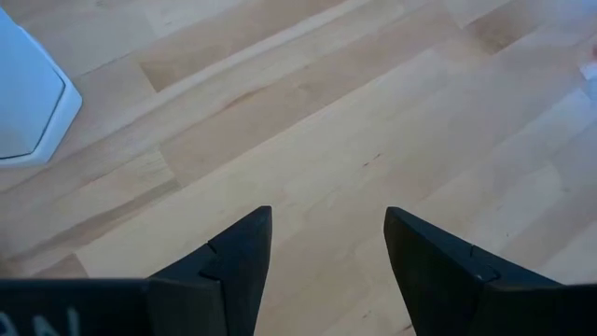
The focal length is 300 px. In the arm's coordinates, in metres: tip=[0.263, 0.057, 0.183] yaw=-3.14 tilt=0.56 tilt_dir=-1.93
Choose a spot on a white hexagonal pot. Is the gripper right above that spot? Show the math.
White hexagonal pot: at (23, 104)
Spot straight below the gripper: (269, 223)
Offset right in the picture ≈ -0.190 m
Offset up in the picture ≈ 0.087 m
Picture right, in the arm's axes = (cos(yaw), sin(yaw)) = (cos(-3.14), sin(-3.14)) = (-1.000, -0.002)
Picture up, in the arm's axes = (-sin(yaw), cos(yaw)) = (0.002, -1.000)
Move = offset right × picture right + offset up × picture up = -0.190 × (-1.000, -0.002) + 0.087 × (0.002, -1.000) = (0.190, -0.087) m
Goal = tip + move = (0.263, 0.057) + (0.190, -0.087) = (0.453, -0.030) m
Length of the move = √(0.190² + (-0.087)²) = 0.209 m
Lined up (within 0.02 m)? 0.209 ≥ 0.02, so no
